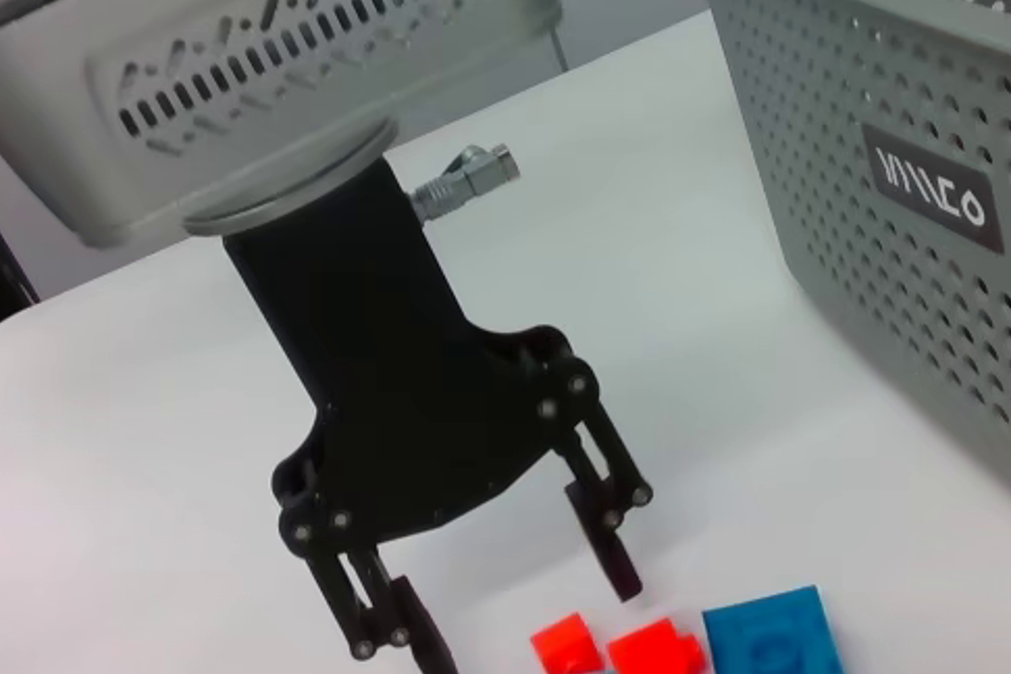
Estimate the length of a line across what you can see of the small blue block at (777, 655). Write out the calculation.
Physical span ≈ 3.0 cm
Edge pixels: (715, 670), (833, 643)
Span in pixels = √((833 - 715)² + (670 - 643)²) = 121 px
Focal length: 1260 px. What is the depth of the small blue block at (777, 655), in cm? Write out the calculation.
Depth = focal length · physical span / span in pixels = 1260 · 3.0 / 121 = 31.2 cm
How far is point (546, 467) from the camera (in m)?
0.429
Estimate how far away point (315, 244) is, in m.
0.280
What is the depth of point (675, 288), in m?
0.497
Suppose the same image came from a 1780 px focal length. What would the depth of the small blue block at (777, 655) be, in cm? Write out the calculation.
Depth = focal length · physical span / span in pixels = 1780 · 3.0 / 121 = 44.1 cm
